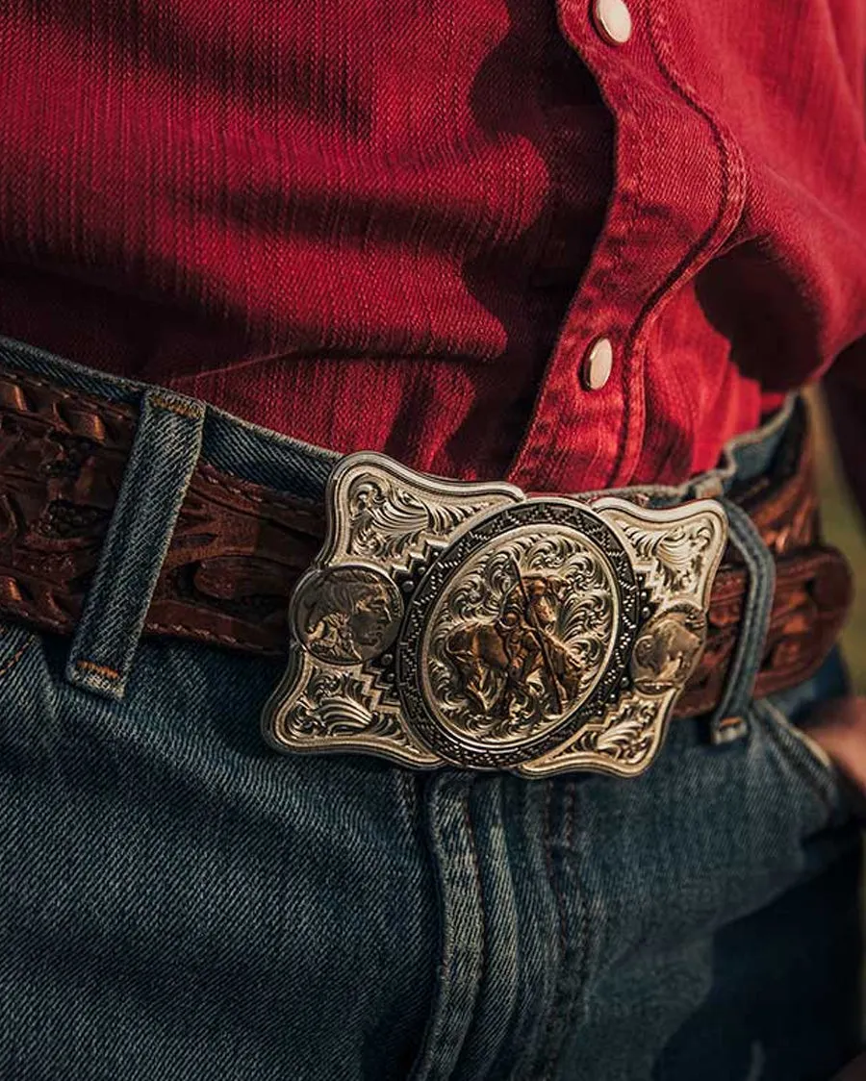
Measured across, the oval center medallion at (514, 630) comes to 6.1 centimeters.
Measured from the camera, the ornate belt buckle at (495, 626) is 39.1 centimeters away.
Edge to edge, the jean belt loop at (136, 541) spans 1.2 centimeters.
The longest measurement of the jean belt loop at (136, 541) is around 6.3 centimeters.
